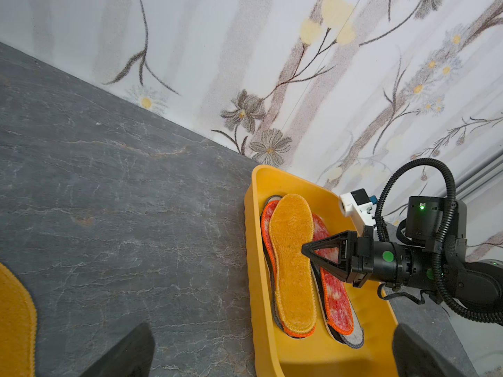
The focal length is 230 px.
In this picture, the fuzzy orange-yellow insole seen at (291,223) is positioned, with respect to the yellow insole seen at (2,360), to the right.
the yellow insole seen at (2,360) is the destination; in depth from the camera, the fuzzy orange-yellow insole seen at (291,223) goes closer
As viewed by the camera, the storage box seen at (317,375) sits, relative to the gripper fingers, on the right.
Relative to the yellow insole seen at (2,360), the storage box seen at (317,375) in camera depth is farther.
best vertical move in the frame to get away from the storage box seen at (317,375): up
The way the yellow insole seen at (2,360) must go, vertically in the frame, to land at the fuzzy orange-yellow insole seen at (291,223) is up.
